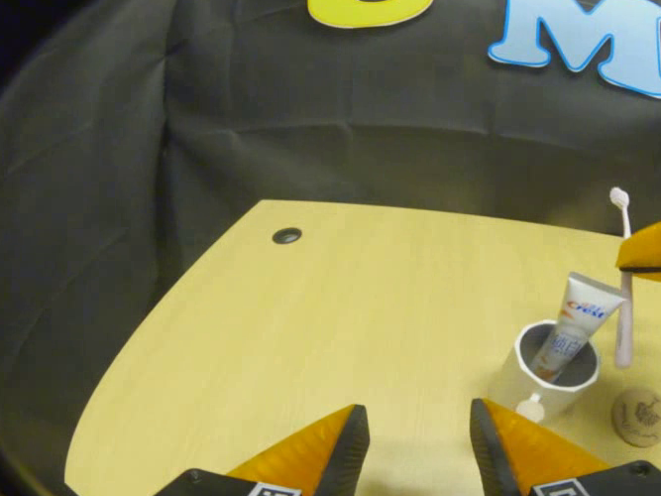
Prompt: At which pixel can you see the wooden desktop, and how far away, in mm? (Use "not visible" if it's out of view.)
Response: x=337, y=309, 440 mm

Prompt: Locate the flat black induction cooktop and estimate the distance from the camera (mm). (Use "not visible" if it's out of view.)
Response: not visible

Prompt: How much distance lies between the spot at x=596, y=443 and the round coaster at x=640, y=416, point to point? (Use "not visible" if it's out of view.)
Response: The distance of the spot at x=596, y=443 from the round coaster at x=640, y=416 is about 82 mm.

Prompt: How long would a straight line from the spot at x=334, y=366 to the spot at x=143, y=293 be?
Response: Going straight from the spot at x=334, y=366 to the spot at x=143, y=293 covers 792 mm.

